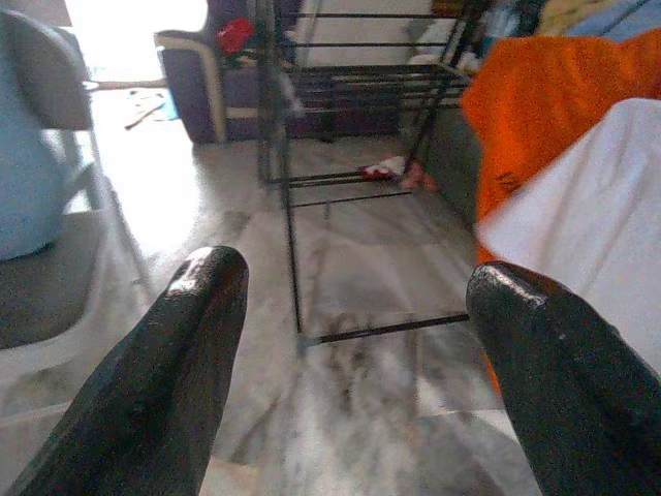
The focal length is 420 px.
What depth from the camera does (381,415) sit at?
2.806ft

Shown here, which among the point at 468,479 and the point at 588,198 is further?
the point at 468,479

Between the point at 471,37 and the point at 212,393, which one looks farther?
the point at 471,37

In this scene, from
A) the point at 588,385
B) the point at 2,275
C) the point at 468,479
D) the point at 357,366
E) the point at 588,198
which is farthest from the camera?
the point at 357,366

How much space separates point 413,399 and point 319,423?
20.6 cm

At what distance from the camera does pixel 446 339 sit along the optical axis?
40.06 inches

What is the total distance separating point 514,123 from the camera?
1.752 ft

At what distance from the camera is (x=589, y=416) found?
6.1 cm

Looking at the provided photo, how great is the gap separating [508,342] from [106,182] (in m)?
0.731

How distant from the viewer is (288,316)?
1051 millimetres

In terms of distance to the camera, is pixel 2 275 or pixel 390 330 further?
pixel 390 330

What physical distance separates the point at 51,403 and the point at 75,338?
0.433 m

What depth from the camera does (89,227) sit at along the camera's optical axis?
27.83 inches

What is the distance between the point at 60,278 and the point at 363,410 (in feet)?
1.967

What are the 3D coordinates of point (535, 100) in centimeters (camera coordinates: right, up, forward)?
(24.6, 18.0, 51.0)

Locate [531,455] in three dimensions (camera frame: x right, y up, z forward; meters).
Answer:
(0.036, -0.038, 0.077)

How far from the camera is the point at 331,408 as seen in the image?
2.829 feet

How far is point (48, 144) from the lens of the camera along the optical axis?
2.039 ft

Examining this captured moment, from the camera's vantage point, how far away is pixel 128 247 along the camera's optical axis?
30.25 inches

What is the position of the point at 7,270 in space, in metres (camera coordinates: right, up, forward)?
(-0.479, -0.033, 0.611)

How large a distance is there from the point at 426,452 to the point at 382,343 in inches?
10.39

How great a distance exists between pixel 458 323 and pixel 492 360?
1018 millimetres

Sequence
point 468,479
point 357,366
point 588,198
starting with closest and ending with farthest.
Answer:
1. point 588,198
2. point 468,479
3. point 357,366
